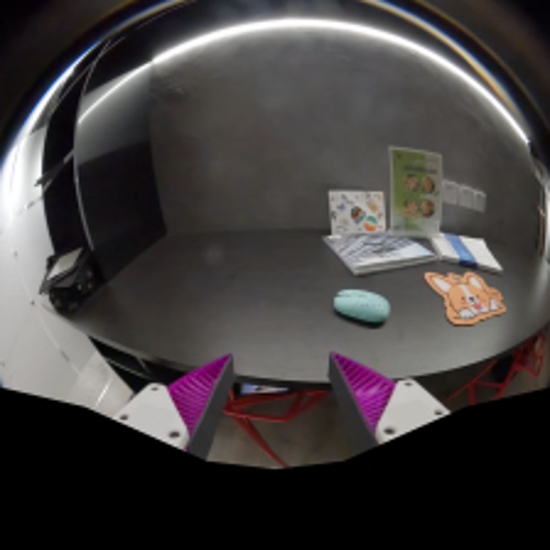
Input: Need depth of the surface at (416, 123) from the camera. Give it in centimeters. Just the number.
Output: 48.8
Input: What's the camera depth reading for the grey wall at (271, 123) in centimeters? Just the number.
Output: 60.7
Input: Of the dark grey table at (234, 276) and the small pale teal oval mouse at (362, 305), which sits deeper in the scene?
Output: dark grey table
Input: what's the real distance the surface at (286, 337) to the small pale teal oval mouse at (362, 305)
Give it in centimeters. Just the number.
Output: 13.9
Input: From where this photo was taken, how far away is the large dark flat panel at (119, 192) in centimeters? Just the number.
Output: 57.5
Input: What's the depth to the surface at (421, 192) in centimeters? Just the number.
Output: 55.9
